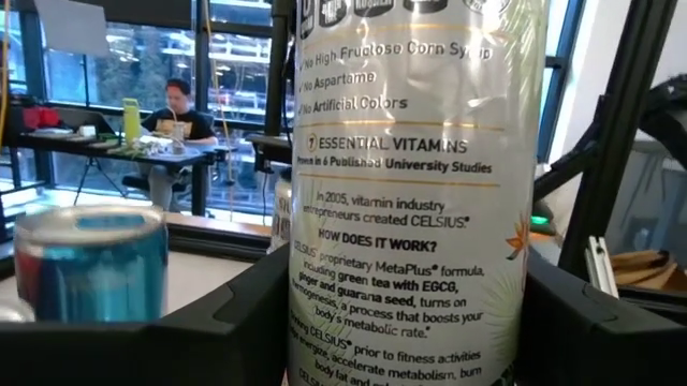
**Please tell me the depth of the spot at (346, 332) as seen from the camera. I need it in inches.**
Close to 2.6 inches.

**Please tell me the depth of the spot at (563, 139) as seen from the camera. I need it in inches.**
Close to 115.3 inches.

**Please tell me the depth of the spot at (378, 218) as seen from the camera. I need it in inches.**
Close to 2.5 inches.

